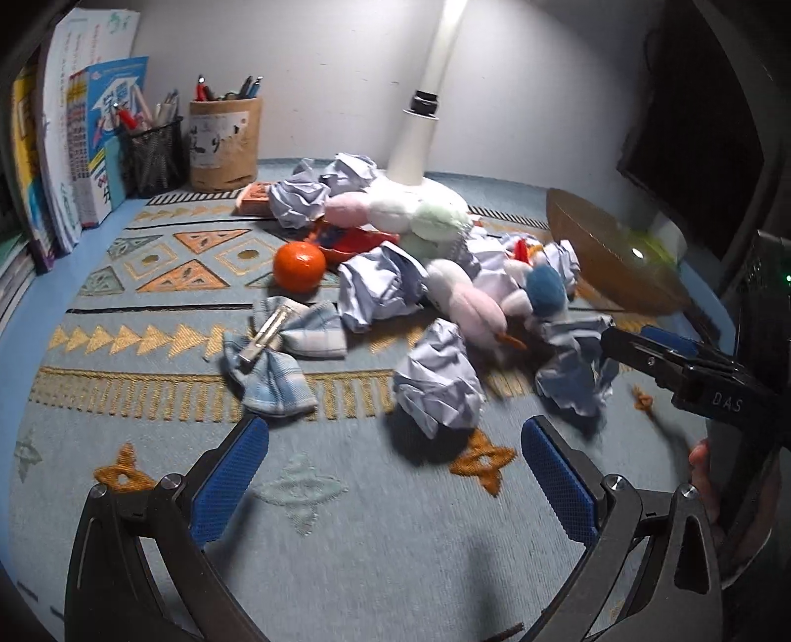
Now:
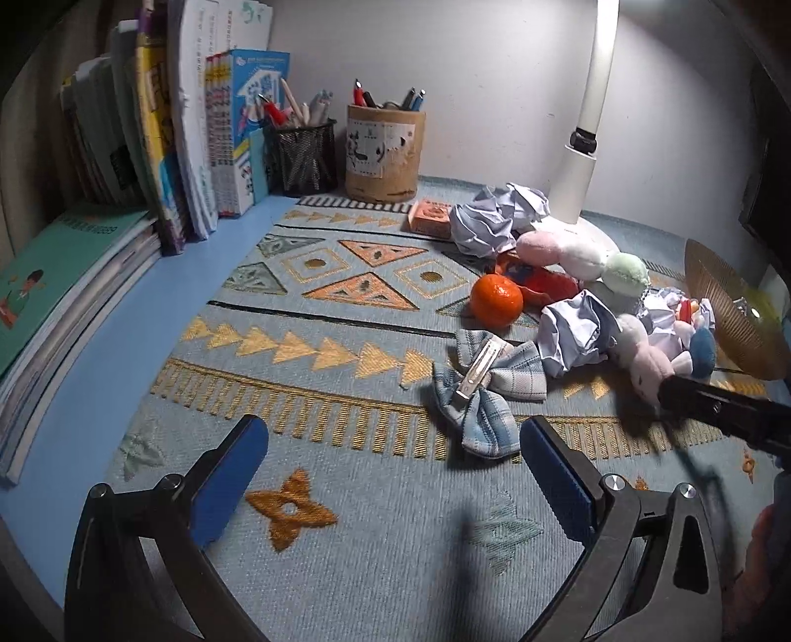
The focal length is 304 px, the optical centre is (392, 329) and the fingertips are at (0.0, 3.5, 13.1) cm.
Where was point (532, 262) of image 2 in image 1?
[342, 224]
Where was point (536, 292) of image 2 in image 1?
[345, 253]
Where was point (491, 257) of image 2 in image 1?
[307, 226]
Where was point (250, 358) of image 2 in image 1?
[94, 354]
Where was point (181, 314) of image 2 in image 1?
[48, 326]
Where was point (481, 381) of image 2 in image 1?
[269, 344]
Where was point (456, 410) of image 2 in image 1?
[243, 373]
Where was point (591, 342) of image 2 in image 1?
[391, 292]
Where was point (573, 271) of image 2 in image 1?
[382, 226]
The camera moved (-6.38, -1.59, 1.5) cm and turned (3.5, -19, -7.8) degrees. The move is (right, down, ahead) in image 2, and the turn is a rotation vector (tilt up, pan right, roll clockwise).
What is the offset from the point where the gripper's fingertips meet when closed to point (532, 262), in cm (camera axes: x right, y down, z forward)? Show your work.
In image 1: (342, 224)
Lens distortion: too large to triangulate
Estimated depth ≈ 21.4 cm
Right of the camera ≈ 10.9 cm
Down from the camera ≈ -5.2 cm
Offset = (right, down, depth) − fingertips = (10.9, -5.2, 21.4) − (0.0, 3.5, 13.1) = (10.9, -8.7, 8.3) cm
Is that point where the fingertips would close? no
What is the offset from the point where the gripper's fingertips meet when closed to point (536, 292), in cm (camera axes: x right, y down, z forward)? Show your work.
In image 1: (345, 253)
Lens distortion: too large to triangulate
Estimated depth ≈ 21.7 cm
Right of the camera ≈ 11.3 cm
Down from the camera ≈ -2.9 cm
Offset = (right, down, depth) − fingertips = (11.3, -2.9, 21.7) − (0.0, 3.5, 13.1) = (11.3, -6.4, 8.6) cm
Is that point where the fingertips would close? no
